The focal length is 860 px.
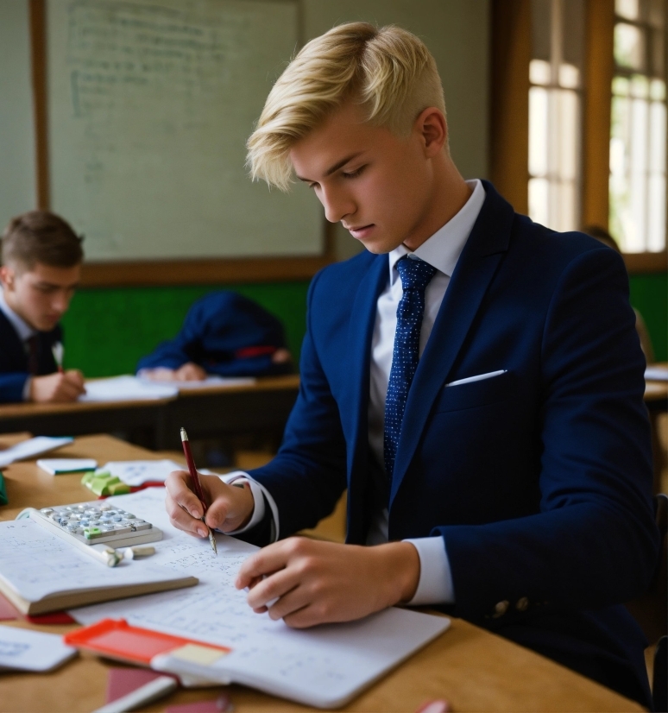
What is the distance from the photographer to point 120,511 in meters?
1.20

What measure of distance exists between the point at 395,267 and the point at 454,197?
0.48 ft

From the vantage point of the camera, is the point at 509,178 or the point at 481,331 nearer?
the point at 481,331

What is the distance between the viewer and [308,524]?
4.53 ft

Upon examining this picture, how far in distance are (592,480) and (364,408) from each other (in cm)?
40

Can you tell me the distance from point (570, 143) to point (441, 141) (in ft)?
15.7

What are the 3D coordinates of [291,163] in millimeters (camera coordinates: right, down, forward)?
(-62, -280, 1243)

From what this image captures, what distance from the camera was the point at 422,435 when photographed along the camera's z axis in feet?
3.98

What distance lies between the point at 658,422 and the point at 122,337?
2602mm

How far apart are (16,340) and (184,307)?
4.68ft

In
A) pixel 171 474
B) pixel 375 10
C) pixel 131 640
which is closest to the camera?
pixel 131 640

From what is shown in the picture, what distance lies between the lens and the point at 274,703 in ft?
2.40

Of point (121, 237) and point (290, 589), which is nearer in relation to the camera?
point (290, 589)

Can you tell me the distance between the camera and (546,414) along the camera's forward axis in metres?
1.16

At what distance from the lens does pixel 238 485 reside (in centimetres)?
129

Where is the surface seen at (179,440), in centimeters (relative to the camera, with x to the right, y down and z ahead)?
(-57, 31, 313)

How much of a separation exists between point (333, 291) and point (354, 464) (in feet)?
1.09

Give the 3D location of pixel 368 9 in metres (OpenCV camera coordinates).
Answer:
(0.20, -1.94, 4.80)

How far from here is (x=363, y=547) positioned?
2.95ft

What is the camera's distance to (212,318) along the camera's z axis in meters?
3.88

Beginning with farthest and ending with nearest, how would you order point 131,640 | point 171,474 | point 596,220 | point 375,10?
1. point 596,220
2. point 375,10
3. point 171,474
4. point 131,640

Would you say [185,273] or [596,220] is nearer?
[185,273]

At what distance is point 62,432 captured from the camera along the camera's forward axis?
273 centimetres
